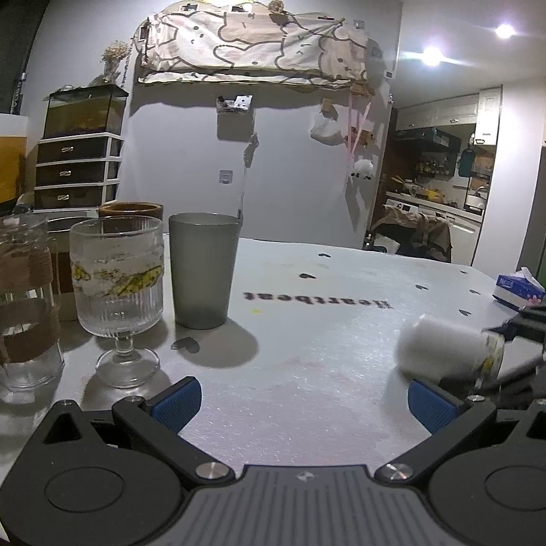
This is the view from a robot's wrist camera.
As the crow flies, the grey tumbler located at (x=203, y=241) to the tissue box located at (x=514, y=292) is 600 millimetres.
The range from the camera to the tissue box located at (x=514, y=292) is 551 millimetres.
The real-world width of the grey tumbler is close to 63 millimetres.
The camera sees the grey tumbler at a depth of 275 millimetres.
